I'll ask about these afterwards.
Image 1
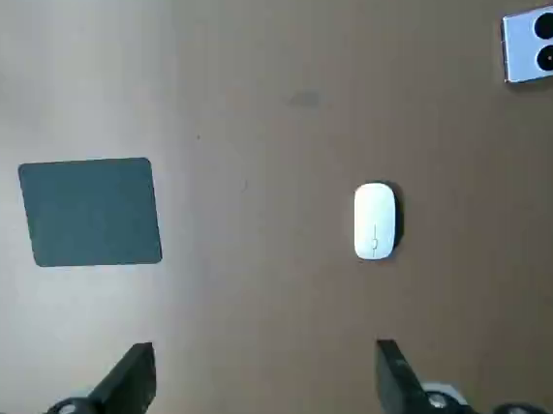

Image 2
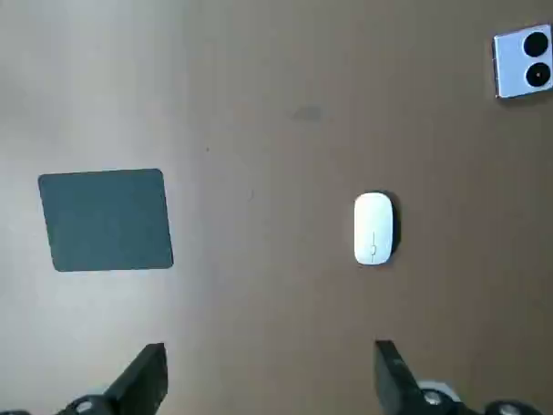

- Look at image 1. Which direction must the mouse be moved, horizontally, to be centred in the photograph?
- left
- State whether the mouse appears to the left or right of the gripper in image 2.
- right
